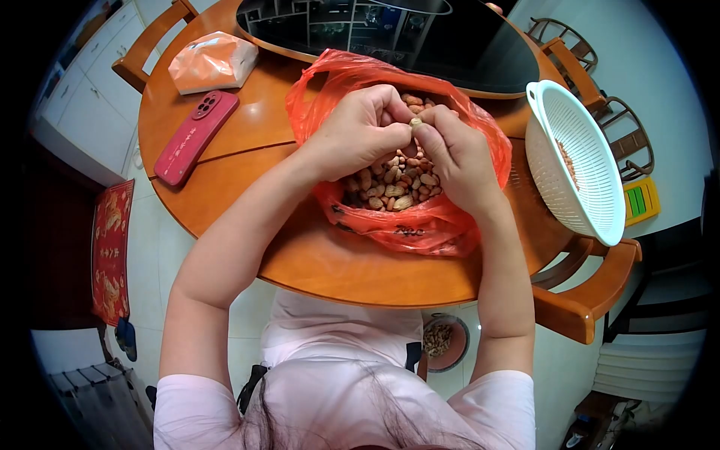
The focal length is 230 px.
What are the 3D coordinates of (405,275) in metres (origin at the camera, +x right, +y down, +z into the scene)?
(0.046, 0.056, 0.268)

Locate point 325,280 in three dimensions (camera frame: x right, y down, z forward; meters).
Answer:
(-0.047, 0.059, 0.255)

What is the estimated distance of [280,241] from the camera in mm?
255

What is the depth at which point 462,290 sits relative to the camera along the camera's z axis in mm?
273

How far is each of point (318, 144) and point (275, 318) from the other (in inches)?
16.10

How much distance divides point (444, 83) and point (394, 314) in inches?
18.67

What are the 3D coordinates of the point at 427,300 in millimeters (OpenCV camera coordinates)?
(73, 89, 267)

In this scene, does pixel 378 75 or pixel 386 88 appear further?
pixel 378 75

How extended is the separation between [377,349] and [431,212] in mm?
360

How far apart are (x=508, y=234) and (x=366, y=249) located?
16.2 cm

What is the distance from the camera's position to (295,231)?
10.12 inches

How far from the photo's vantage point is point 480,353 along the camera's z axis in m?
0.27

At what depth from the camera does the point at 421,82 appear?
0.24 meters

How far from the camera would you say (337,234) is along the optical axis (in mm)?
265

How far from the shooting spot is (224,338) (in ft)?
0.70

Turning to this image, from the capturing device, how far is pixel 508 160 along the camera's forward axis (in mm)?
236

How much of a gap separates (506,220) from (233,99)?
40.0cm

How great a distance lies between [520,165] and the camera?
1.104 ft

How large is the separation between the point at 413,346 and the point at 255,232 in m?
0.42
